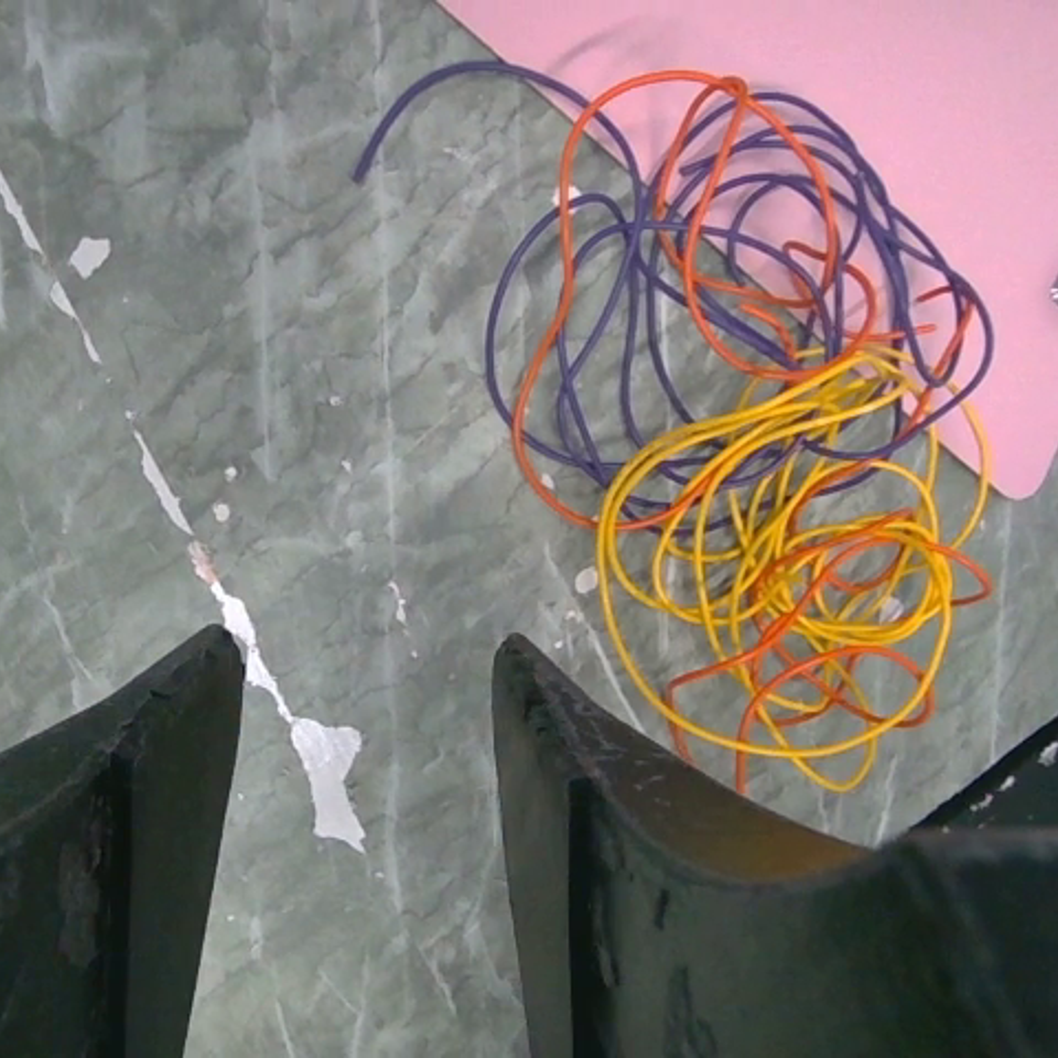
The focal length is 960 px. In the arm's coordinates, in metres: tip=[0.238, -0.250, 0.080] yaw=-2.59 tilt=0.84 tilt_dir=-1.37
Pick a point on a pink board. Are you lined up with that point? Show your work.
Pink board: at (986, 93)
Where the gripper would land if lowered straight down: (260, 575)
Error right in the picture ≈ 0.207 m
Error up in the picture ≈ 0.131 m
Picture right, in the arm's axes = (cos(yaw), sin(yaw)) = (cos(-2.59), sin(-2.59)) = (-0.852, -0.524)
Picture up, in the arm's axes = (-sin(yaw), cos(yaw)) = (0.524, -0.852)
Move = error right × picture right + error up × picture up = 0.207 × (-0.852, -0.524) + 0.131 × (0.524, -0.852) = (-0.108, -0.220) m
New position = tip + move = (0.238, -0.250) + (-0.108, -0.220) = (0.130, -0.470) m
Length of the move = √((-0.108)² + (-0.220)²) = 0.245 m
Lined up (within 0.02 m)? 0.245 ≥ 0.02, so no
